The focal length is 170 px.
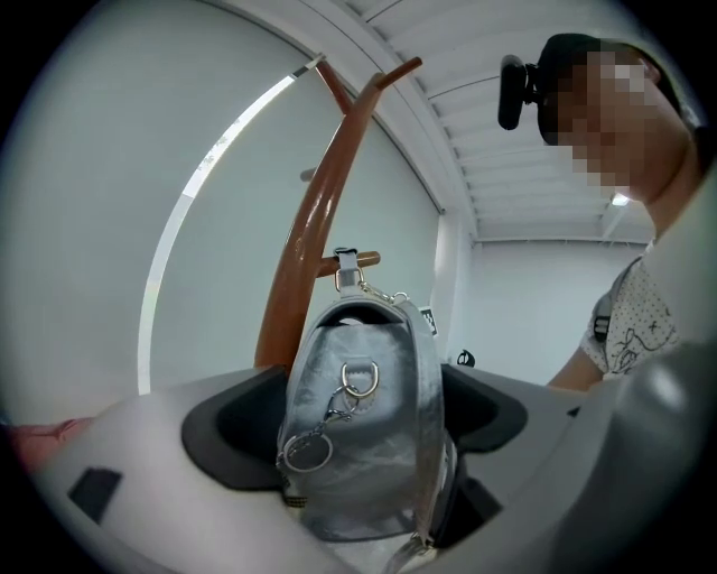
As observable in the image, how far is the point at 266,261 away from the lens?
54.5 cm

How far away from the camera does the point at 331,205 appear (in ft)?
0.481

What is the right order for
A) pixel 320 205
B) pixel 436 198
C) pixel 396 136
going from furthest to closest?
pixel 436 198 → pixel 396 136 → pixel 320 205

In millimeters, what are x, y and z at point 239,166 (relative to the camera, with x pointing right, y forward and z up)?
(-417, 444, 417)

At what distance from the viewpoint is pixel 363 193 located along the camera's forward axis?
2.938 ft

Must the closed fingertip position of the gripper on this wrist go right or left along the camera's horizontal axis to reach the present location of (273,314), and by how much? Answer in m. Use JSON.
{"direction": "left", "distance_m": 0.072}

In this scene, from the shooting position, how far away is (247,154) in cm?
45.5

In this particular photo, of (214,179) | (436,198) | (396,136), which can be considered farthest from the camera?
(436,198)

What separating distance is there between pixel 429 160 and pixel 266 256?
165.2cm

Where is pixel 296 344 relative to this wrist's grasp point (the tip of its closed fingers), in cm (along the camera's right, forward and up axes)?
(-5.8, 1.8, 0.5)

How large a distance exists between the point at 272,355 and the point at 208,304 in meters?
0.477

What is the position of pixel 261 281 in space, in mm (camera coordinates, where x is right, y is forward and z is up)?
(-334, 535, 12)

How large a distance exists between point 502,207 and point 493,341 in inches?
69.77

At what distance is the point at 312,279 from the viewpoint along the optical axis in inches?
5.35

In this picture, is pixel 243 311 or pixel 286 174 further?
pixel 286 174

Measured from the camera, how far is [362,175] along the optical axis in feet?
2.908

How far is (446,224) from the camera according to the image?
174.2 cm

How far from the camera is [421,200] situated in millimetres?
1474

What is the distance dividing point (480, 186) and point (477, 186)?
28mm

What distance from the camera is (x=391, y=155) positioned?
3.675ft

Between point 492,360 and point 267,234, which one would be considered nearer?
point 267,234

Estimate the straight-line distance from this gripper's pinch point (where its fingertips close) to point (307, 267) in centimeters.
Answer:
8.7

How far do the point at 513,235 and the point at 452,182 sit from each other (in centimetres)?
148.2

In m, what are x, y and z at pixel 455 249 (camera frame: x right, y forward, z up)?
(1.009, 1.603, 0.377)

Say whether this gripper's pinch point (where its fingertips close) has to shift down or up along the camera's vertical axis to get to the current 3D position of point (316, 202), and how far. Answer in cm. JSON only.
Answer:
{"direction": "up", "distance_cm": 12.8}

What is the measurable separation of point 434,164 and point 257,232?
166.5 cm

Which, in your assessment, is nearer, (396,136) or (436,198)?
(396,136)
